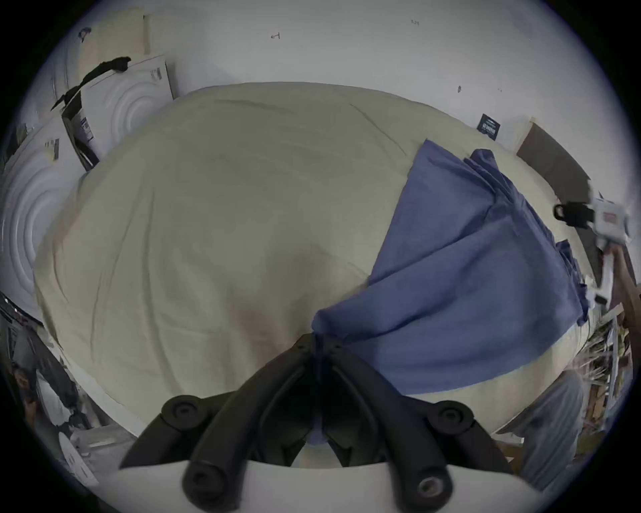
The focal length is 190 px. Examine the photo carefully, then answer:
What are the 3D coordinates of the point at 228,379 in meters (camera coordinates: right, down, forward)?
(-0.063, 0.084, 0.103)

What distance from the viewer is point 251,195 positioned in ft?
0.573

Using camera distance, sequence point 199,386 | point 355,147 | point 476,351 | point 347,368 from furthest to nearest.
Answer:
point 355,147 → point 476,351 → point 199,386 → point 347,368

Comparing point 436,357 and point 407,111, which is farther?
point 407,111

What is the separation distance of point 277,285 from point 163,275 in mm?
105

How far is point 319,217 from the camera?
0.544 ft

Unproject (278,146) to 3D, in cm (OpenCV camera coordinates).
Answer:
(-5.7, -14.9, 22.3)

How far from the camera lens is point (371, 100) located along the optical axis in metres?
0.453

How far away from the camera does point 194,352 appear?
0.107 metres

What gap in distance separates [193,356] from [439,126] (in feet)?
2.449

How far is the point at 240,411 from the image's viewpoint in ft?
0.140

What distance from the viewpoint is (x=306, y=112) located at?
0.309 m

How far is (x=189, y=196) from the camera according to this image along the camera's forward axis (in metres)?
0.171

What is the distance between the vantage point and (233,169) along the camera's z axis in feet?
0.640

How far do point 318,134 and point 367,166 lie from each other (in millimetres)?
104

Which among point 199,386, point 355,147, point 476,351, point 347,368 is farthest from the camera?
point 355,147

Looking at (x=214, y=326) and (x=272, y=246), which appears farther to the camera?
(x=272, y=246)

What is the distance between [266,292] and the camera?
0.434ft

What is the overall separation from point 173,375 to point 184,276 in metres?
0.080

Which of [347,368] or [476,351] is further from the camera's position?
[476,351]

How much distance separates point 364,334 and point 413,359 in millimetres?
47

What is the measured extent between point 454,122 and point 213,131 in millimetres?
901

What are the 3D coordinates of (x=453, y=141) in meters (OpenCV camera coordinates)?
(0.350, -0.304, 0.356)
